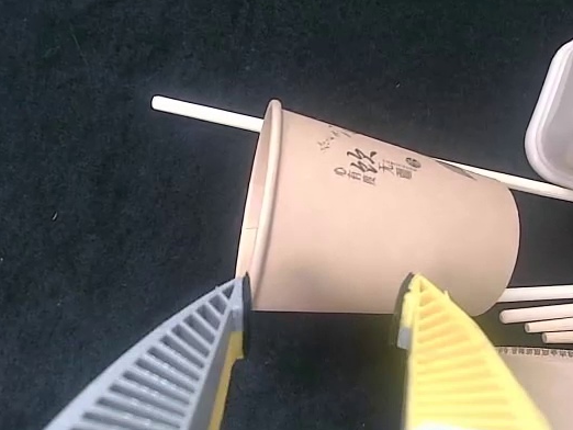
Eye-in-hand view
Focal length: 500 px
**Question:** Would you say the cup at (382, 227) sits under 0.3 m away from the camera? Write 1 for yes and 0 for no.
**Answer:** 1

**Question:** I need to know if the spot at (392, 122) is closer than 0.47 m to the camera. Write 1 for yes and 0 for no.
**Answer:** 1

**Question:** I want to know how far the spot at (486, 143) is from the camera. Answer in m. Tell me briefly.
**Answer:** About 0.224 m from the camera.

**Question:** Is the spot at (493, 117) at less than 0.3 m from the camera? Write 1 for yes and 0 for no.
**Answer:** 1

